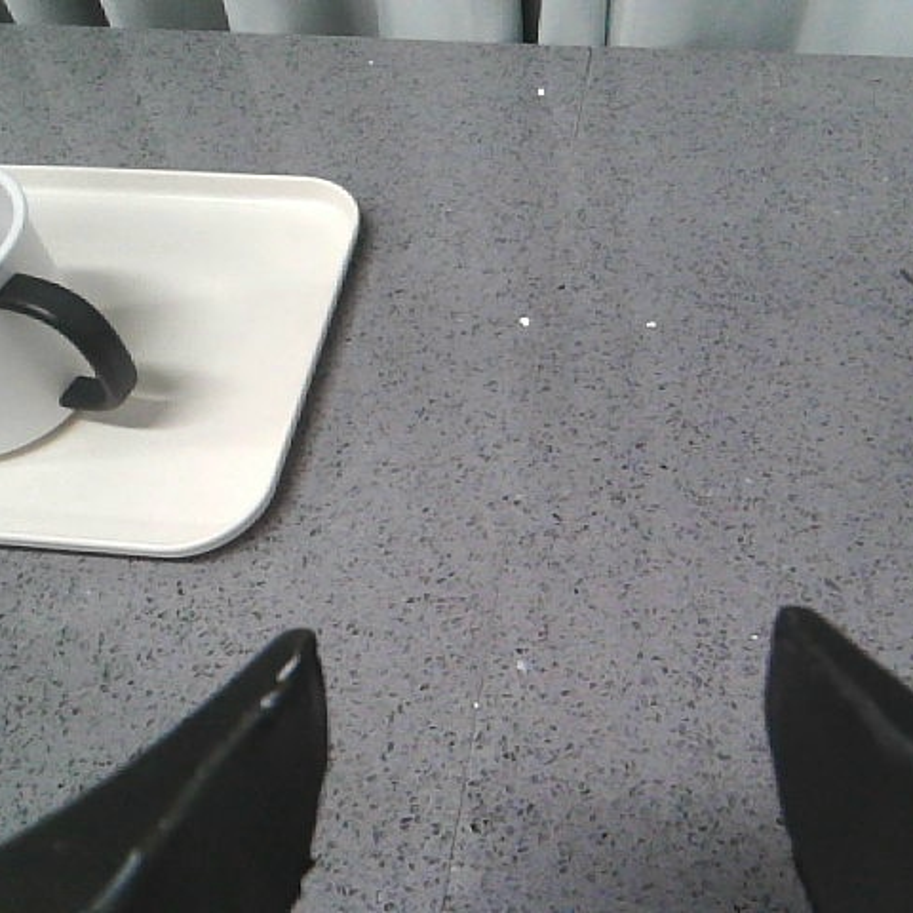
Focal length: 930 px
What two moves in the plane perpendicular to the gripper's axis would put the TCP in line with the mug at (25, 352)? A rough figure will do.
20 cm to the left, then 3 cm down
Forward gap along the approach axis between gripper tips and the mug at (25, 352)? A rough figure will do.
25 cm
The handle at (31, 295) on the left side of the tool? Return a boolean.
true
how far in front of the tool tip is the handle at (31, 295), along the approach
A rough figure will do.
24 cm
